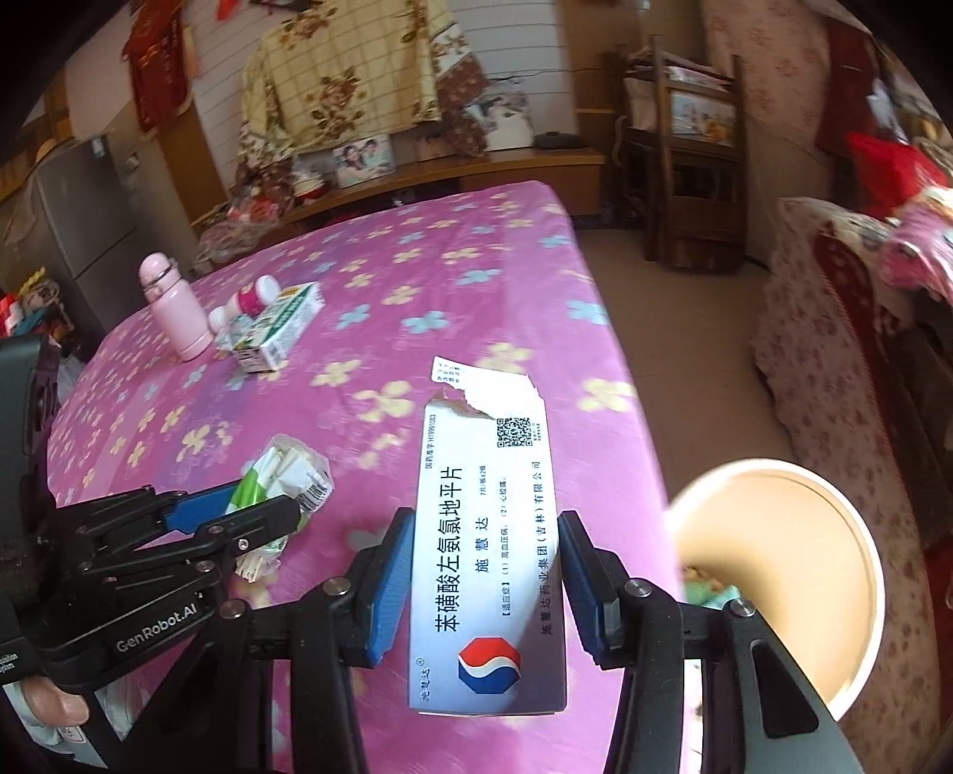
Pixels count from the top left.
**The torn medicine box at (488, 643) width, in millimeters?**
Something like 43 mm.

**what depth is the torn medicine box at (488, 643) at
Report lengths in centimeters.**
It's about 8.8 cm away.

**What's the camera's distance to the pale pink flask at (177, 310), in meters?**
Approximately 0.352 m.

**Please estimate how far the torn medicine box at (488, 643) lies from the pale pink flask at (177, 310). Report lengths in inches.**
I'd say 21.1 in.

